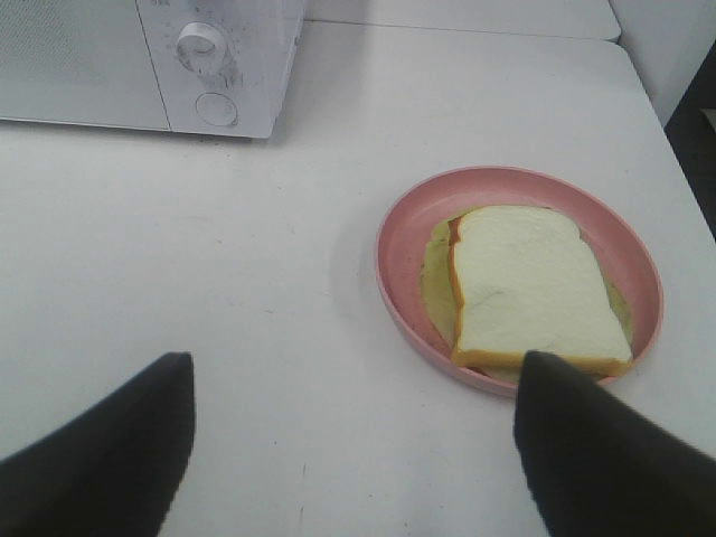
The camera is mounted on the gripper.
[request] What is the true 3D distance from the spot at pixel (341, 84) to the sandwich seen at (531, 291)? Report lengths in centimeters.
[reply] 34cm.
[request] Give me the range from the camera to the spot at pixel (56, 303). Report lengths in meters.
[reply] 0.42m.
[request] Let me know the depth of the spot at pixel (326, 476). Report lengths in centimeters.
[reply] 34cm.
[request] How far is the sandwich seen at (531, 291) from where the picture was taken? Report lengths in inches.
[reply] 15in.
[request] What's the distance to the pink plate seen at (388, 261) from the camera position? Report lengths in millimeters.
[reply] 437mm.
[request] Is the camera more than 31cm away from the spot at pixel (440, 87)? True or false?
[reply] True.
